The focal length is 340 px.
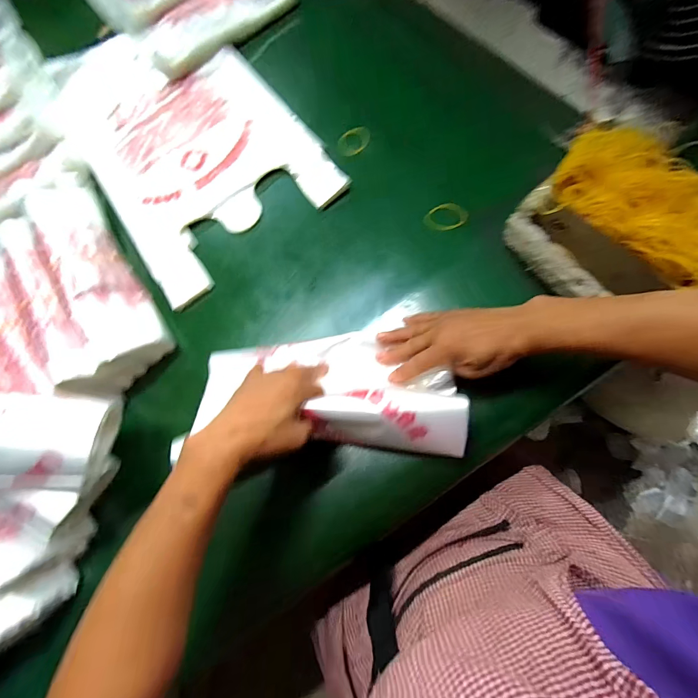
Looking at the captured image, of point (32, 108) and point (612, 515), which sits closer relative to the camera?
point (32, 108)

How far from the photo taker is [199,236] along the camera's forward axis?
50.4cm

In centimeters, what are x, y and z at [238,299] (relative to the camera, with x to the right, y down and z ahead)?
(-15.1, -6.8, 47.0)

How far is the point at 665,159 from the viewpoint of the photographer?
321mm

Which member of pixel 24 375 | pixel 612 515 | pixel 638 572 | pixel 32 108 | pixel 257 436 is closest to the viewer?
pixel 257 436

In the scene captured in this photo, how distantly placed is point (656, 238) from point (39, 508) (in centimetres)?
62.9

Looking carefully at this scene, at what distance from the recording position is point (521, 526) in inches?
15.68

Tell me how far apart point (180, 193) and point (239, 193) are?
3.71 inches

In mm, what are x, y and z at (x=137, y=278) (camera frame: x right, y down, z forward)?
(-301, -101, 490)

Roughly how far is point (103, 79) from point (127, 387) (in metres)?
0.542

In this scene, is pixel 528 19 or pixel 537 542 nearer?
pixel 537 542

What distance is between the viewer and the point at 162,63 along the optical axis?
57.3 centimetres

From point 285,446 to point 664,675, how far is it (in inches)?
10.26

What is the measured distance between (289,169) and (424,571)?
557 millimetres

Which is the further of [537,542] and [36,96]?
[36,96]

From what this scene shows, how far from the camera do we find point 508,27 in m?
0.440

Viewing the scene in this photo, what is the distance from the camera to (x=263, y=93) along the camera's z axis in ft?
1.845

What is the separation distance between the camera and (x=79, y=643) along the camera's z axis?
0.220 meters

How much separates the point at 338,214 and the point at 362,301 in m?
0.133

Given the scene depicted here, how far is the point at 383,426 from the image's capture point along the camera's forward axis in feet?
1.095

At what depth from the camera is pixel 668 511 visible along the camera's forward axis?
85.7 cm

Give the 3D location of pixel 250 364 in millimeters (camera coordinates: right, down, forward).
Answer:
(-116, 18, 407)

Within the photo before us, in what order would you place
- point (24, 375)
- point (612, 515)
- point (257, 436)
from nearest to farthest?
point (257, 436)
point (24, 375)
point (612, 515)
